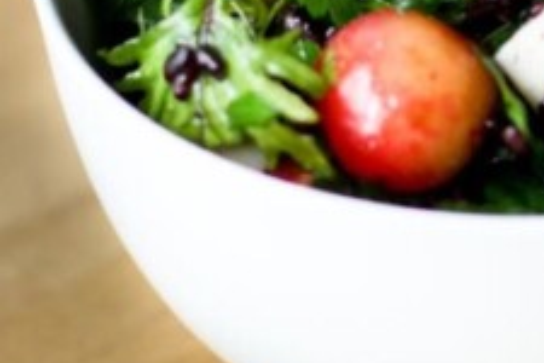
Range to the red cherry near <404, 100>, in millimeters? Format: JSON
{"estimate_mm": 383}
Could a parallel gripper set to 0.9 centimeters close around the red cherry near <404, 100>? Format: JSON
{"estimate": false}
